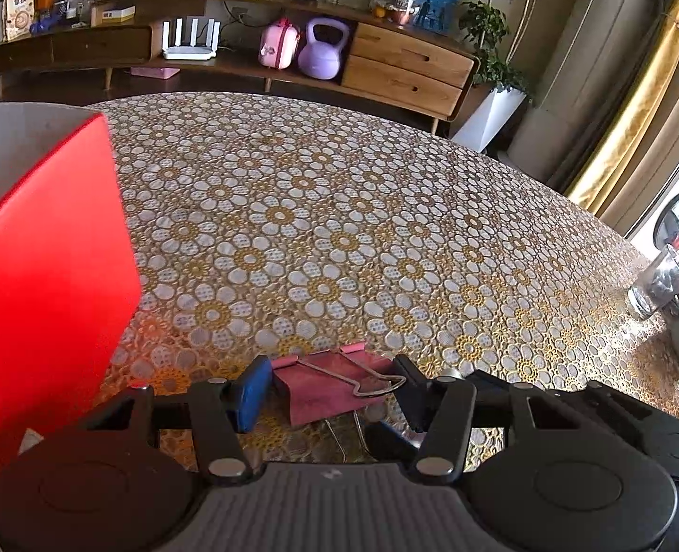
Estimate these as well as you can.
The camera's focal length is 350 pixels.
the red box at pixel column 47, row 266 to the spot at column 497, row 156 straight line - 188 centimeters.
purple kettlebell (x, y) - column 323, row 51
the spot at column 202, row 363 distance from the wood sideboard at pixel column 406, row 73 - 141 centimeters.
